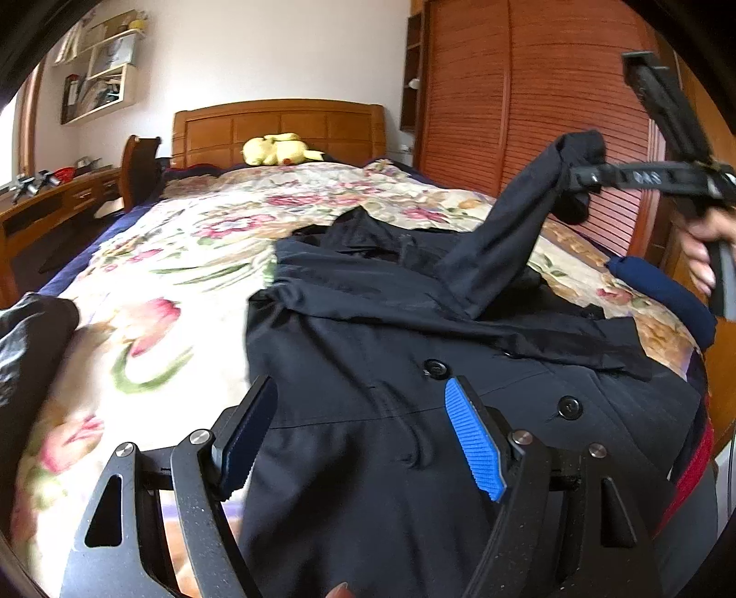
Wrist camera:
Q1. Work out how far the floral quilted bed at column 183, row 257 is from the camera's viewpoint. No need to be exact.
A1. That's 440 millimeters.

Q2. what is distance between the floral quilted bed at column 183, row 257 and point column 558, row 272
No need to be exact.
A2. Around 738 millimeters.

Q3. the depth at point column 362, row 494? No need to be exact.
A3. Looks like 131 millimeters.

Q4. Say the depth of point column 498, row 388. No need to be exact.
A4. Around 206 millimeters.

Q5. How far away does point column 558, row 272 sit from the point where this was shot? No need to be exact.
A5. Point column 558, row 272 sits about 485 millimeters away.

